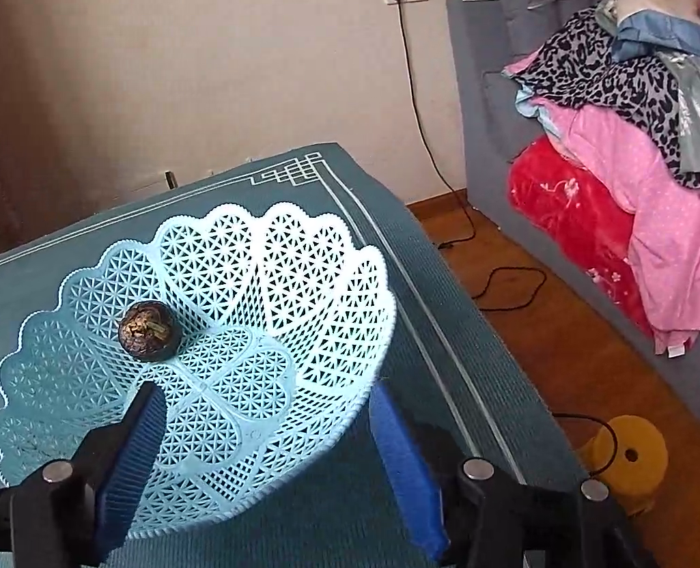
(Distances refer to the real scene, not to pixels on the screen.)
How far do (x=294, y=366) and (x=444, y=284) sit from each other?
0.373 ft

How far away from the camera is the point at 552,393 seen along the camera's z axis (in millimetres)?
1014

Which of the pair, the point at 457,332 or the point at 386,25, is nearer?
the point at 457,332

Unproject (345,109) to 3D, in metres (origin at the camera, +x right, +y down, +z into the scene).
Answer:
(0.003, -0.616, 1.406)

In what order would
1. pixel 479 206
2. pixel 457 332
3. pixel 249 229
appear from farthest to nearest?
pixel 479 206 → pixel 249 229 → pixel 457 332

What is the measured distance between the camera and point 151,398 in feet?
0.321

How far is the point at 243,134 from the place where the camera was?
1332 millimetres

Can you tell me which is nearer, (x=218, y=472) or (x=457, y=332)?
(x=218, y=472)

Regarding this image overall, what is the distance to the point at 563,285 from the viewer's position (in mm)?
1319

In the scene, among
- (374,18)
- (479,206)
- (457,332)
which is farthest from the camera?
(479,206)

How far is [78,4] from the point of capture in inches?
35.03

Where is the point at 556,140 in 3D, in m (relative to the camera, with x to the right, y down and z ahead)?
(0.681, -0.444, 1.176)

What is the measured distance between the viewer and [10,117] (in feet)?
3.193

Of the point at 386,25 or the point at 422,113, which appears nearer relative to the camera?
the point at 386,25

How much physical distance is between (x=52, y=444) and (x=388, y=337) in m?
0.174

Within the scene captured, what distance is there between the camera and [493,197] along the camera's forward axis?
5.110ft

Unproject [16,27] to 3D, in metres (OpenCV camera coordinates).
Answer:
(-1.009, -0.842, 0.829)

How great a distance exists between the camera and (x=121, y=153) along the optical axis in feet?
3.969

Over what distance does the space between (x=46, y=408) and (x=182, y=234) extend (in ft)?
0.479

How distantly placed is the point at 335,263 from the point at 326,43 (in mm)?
1303

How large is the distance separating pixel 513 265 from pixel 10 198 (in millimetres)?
1831

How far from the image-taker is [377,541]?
151 mm

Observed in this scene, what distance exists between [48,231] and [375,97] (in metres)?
1.307
